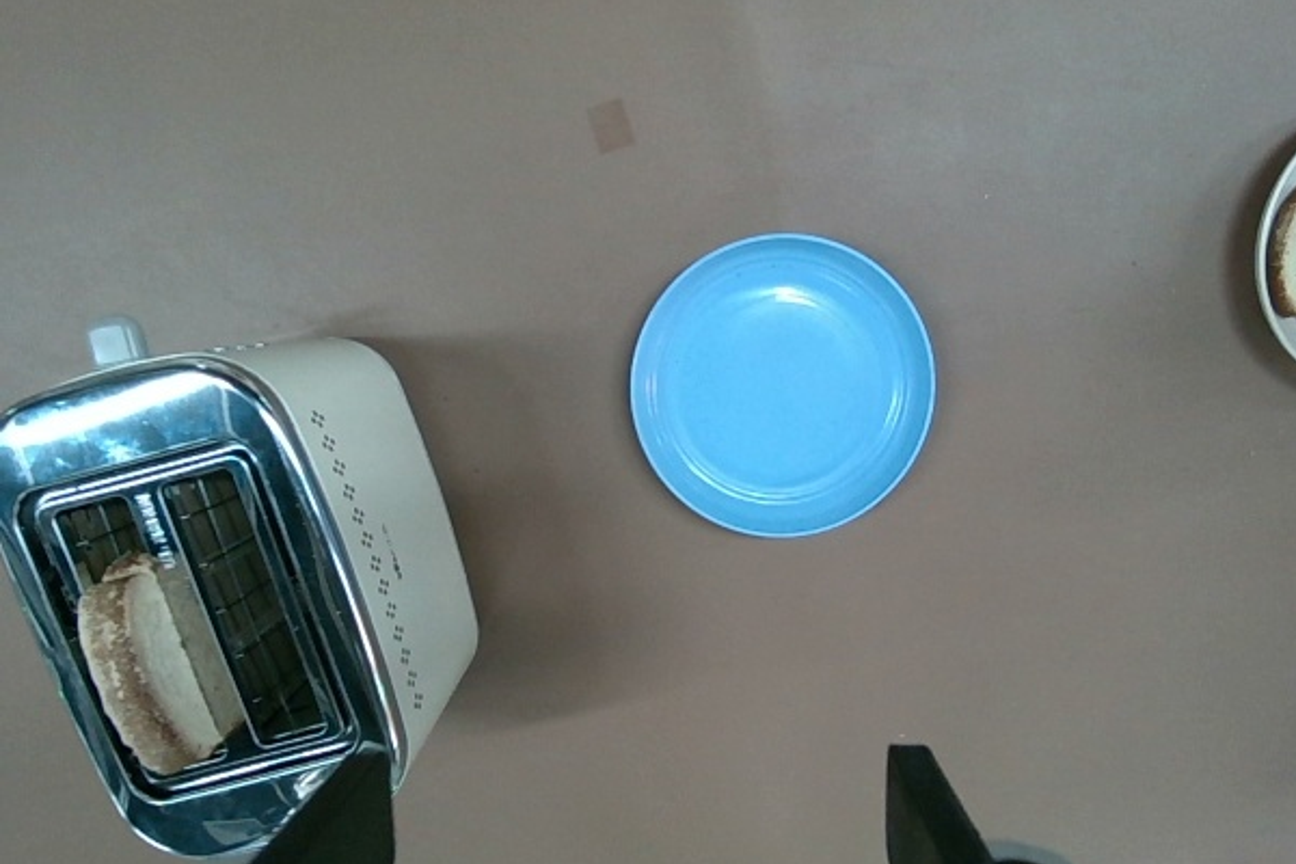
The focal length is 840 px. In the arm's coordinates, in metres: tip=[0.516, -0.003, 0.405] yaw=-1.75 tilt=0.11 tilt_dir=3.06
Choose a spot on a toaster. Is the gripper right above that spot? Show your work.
Toaster: pixel (262, 467)
Where the gripper would land: (676, 425)
Error right in the picture ≈ -0.190 m
Error up in the picture ≈ 0.012 m (as if seen from straight overhead; perspective puts the point's pixel below the landing spot)
Picture right, in the arm's axes = (cos(yaw), sin(yaw)) = (cos(-1.75), sin(-1.75)) = (-0.178, -0.984)
Picture up, in the arm's axes = (-sin(yaw), cos(yaw)) = (0.984, -0.178)
Move = error right * picture right + error up * picture up = -0.190 * (-0.178, -0.984) + 0.012 * (0.984, -0.178) = (0.046, 0.185) m
Goal = tip + move = (0.516, -0.003) + (0.046, 0.185) = (0.562, 0.182) m
Distance to move = sqrt(0.046^2 + 0.185^2) = 0.191 m
Lined up (within 0.02 m)? 0.191 >= 0.02, so no
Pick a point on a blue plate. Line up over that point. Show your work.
Blue plate: pixel (785, 370)
Where the gripper would land: (676, 425)
Error right in the picture ≈ 0.073 m
Error up in the picture ≈ 0.036 m
Picture right, in the arm's axes = (cos(yaw), sin(yaw)) = (cos(-1.75), sin(-1.75)) = (-0.178, -0.984)
Picture up, in the arm's axes = (-sin(yaw), cos(yaw)) = (0.984, -0.178)
Move = error right * picture right + error up * picture up = 0.073 * (-0.178, -0.984) + 0.036 * (0.984, -0.178) = (0.022, -0.078) m
Goal = tip + move = (0.516, -0.003) + (0.022, -0.078) = (0.538, -0.081) m
Distance to move = sqrt(0.022^2 + (-0.078)^2) = 0.081 m
Lined up before moving (within 0.02 m)? 0.081 >= 0.02, so no
